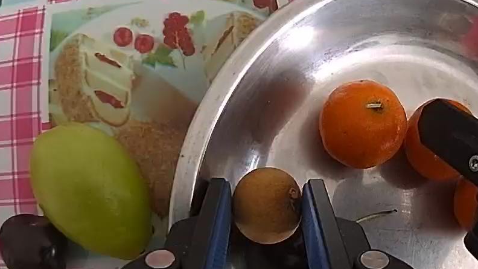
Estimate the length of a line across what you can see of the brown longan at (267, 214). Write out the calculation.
True span ≈ 2.7 cm
Edges: (267, 167), (267, 245)
Apparent span = 245 − 167 = 78 px
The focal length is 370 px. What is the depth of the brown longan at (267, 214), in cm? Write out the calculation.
Depth = focal length × true span ÷ apparent span = 370 × 2.7 ÷ 78 = 12.8 cm
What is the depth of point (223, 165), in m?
0.132
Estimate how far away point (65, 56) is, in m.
0.153
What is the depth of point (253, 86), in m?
0.139
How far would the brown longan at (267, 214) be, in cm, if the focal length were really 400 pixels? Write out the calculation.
Depth = focal length × true span ÷ apparent span = 400 × 2.7 ÷ 78 = 13.8 cm
